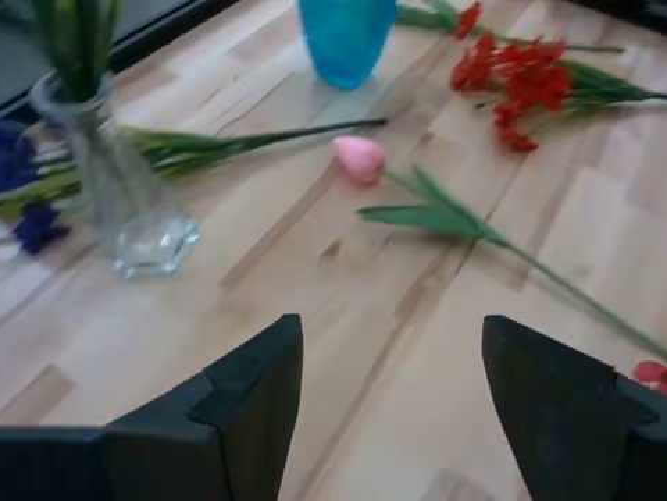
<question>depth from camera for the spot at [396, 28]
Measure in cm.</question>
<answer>About 48.4 cm from the camera.</answer>
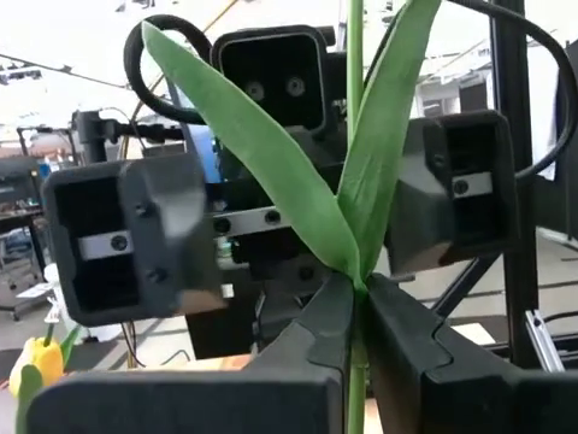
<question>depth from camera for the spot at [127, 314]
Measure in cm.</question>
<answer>About 15.3 cm from the camera.</answer>
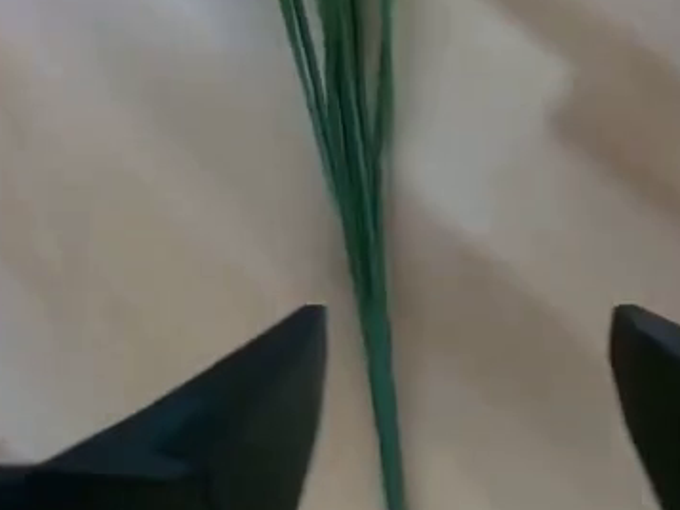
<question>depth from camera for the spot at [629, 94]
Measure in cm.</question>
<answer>About 12.4 cm from the camera.</answer>
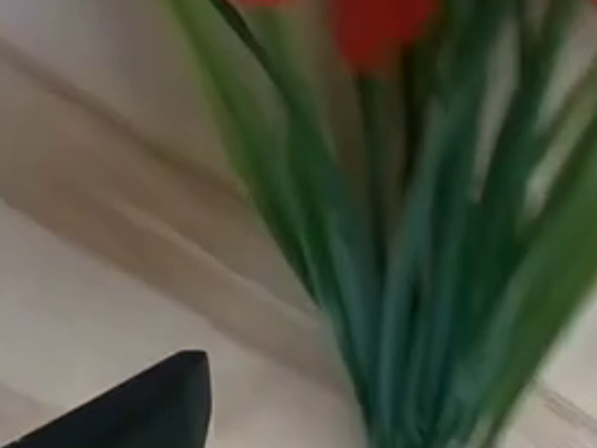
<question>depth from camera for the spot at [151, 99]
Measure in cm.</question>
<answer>About 12.2 cm from the camera.</answer>
